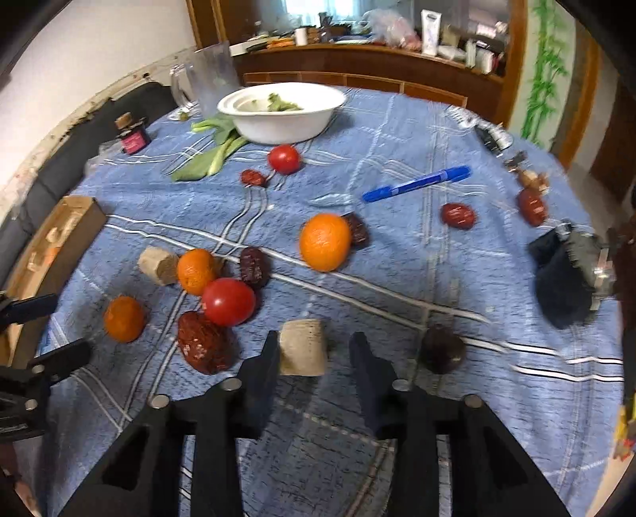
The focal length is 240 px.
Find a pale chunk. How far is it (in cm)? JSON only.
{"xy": [303, 348], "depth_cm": 11.1}
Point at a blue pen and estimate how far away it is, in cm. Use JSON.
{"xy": [417, 183], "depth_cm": 19.8}
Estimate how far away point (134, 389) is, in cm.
12.0
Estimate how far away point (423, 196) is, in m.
0.194
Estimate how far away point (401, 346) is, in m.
0.128
